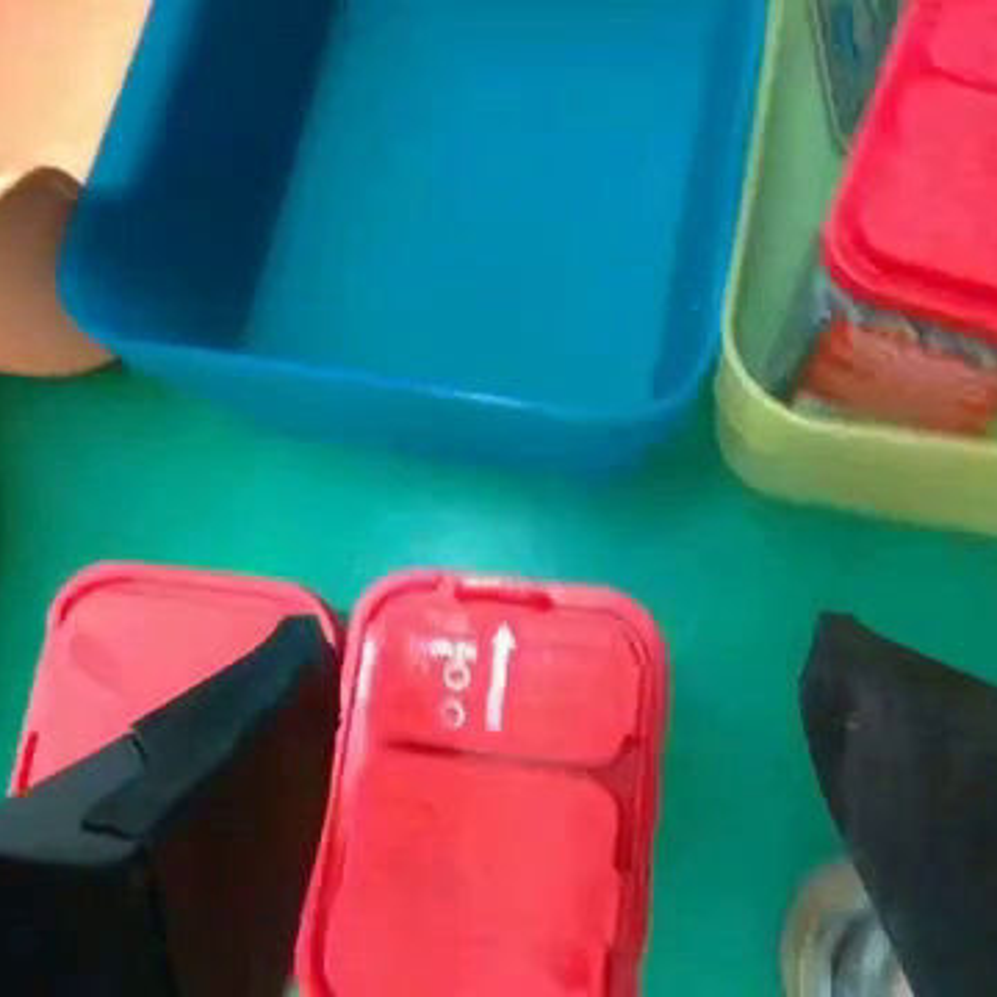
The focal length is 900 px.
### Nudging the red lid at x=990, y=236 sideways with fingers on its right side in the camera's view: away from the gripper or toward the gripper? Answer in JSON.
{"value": "toward the gripper"}

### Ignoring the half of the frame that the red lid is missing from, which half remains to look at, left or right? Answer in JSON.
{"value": "right"}

